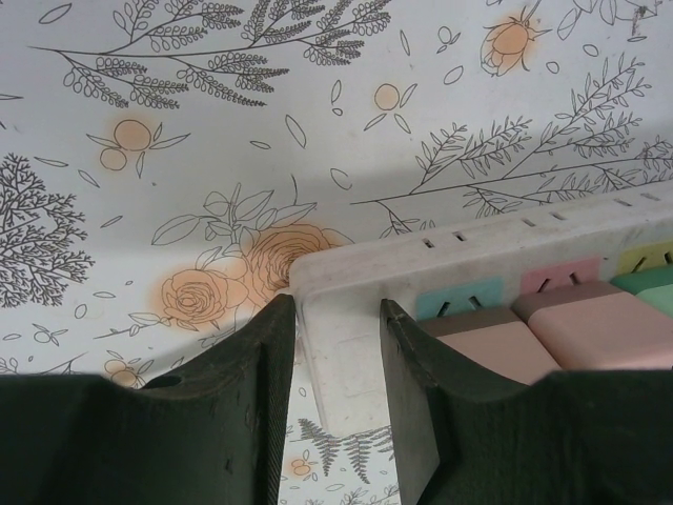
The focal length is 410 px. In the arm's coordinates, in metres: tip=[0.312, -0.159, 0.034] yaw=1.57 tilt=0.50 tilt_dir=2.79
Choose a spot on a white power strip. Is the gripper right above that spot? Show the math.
White power strip: pixel (340, 286)
Spot straight below the gripper: (335, 305)
Gap right in the image ≈ 0.001 m
Gap up in the image ≈ 0.008 m
Image right, in the arm's axes = (cos(yaw), sin(yaw)) = (cos(1.57), sin(1.57)) = (0.001, 1.000)
Image up, in the arm's axes = (-sin(yaw), cos(yaw)) = (-1.000, 0.001)
Move = gap right * image right + gap up * image up = 0.001 * (0.001, 1.000) + 0.008 * (-1.000, 0.001) = (-0.008, 0.001) m
New position = tip + move = (0.312, -0.159) + (-0.008, 0.001) = (0.304, -0.158) m
Length of the move = sqrt((-0.008)^2 + 0.001^2) = 0.008 m
Lined up (within 0.02 m)? 0.008 < 0.02, so yes
